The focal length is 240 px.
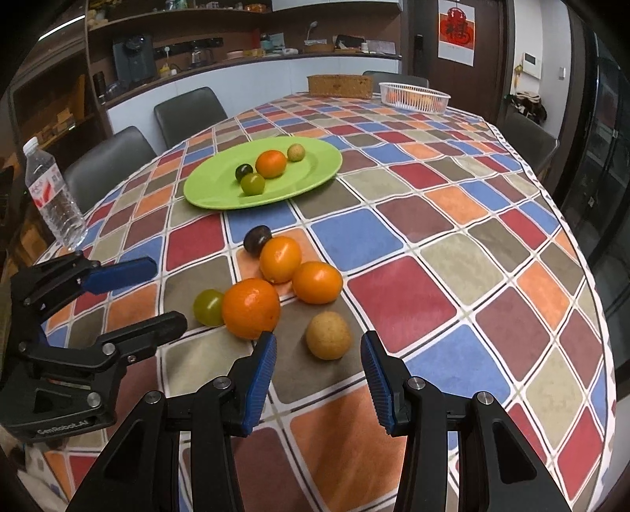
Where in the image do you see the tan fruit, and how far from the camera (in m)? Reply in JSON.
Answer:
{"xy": [328, 335], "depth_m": 0.134}

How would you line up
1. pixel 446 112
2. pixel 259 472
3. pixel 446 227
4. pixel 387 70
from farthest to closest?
pixel 387 70 > pixel 446 112 > pixel 446 227 > pixel 259 472

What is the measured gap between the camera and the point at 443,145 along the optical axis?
1.306 feet

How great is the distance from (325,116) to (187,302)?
57.4 centimetres

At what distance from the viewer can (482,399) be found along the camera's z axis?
6.3 centimetres

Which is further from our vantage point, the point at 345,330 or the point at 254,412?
the point at 345,330

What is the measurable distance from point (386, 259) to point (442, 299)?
5.9cm

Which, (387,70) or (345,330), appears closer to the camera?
(345,330)

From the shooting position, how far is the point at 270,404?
5.09 inches

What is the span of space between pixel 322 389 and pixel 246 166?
269 mm

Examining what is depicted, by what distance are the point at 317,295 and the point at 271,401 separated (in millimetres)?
75

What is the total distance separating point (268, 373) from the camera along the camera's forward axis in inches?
4.07

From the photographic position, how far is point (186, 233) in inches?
9.53

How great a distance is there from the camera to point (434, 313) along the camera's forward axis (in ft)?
0.54

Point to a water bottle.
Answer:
(53, 193)

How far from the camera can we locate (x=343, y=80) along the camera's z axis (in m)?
0.72

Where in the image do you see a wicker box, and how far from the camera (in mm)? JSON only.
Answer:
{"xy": [340, 86], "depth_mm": 739}

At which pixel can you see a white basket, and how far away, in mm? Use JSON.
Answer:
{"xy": [414, 99], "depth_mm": 608}

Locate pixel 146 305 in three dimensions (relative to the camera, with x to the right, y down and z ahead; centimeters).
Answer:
(-15.7, 3.1, 18.0)

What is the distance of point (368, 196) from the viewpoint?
26.6 cm

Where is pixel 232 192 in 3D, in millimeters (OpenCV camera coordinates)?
(-109, -100, 283)
